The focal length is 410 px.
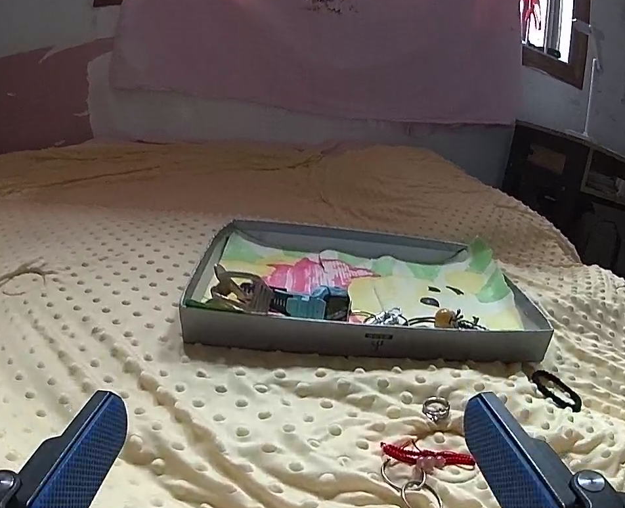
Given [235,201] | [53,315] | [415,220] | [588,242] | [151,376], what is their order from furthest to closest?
[588,242]
[235,201]
[415,220]
[53,315]
[151,376]

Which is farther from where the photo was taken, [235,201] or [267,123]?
[267,123]

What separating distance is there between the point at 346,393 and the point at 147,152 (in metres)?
1.01

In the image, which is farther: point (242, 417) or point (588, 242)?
point (588, 242)

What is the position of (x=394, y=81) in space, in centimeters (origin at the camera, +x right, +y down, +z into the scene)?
(25.6, -53.5, 115.4)

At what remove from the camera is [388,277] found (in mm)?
477

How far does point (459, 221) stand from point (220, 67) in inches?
32.47

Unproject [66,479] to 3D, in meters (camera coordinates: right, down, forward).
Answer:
(-0.053, 0.048, 0.066)

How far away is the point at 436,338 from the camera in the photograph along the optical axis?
1.031 ft

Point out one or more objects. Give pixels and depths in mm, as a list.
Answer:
- pink floral cloth (316,19): 1071 mm

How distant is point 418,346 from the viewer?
31.7cm

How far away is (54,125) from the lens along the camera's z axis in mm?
1100

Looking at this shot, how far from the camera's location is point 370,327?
309mm

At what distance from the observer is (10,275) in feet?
1.17

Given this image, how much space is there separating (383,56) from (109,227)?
3.198 ft

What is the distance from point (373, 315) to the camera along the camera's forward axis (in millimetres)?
385

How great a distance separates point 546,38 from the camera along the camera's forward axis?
121.9 centimetres

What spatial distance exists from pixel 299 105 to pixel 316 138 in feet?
0.39
